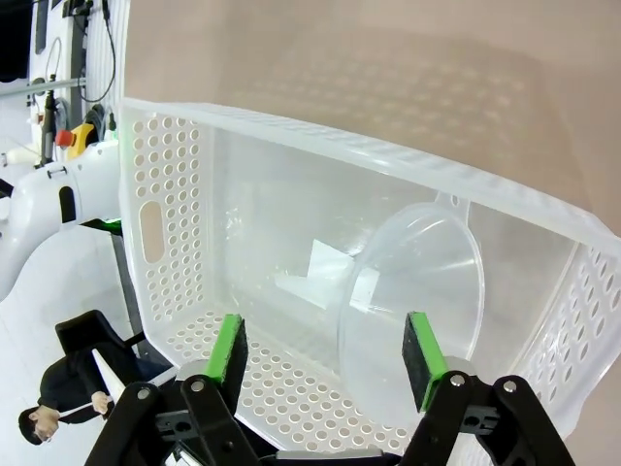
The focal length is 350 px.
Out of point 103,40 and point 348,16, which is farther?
point 103,40

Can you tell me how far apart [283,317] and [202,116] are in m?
0.18

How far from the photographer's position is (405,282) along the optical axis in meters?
0.21

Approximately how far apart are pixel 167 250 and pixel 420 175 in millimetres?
230

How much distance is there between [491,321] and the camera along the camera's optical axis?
0.18m

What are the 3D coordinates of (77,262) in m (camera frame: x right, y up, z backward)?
(-1.844, -0.190, -2.325)

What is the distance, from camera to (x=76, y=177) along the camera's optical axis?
45.0cm

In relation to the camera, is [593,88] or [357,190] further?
[357,190]

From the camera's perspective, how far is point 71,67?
0.65m

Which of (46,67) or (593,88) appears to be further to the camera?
(46,67)

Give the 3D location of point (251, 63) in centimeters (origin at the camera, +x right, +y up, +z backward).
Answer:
(-4.2, 12.0, -21.9)

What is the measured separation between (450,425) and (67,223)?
1.863 ft

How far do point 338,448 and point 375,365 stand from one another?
0.218 feet

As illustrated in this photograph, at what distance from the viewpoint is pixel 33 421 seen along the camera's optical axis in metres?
1.33

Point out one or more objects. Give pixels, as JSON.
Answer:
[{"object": "clear funnel", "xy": [418, 290]}]

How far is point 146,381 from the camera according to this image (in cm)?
174.1

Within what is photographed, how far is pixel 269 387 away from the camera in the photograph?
260 mm

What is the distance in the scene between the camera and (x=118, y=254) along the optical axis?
2563mm
